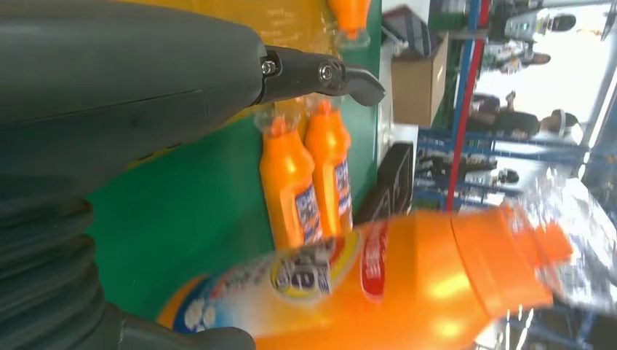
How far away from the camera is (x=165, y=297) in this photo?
0.316m

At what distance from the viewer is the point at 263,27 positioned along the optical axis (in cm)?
38.5

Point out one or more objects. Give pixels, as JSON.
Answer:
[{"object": "held bottle", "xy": [379, 284]}]

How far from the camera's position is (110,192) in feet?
0.817
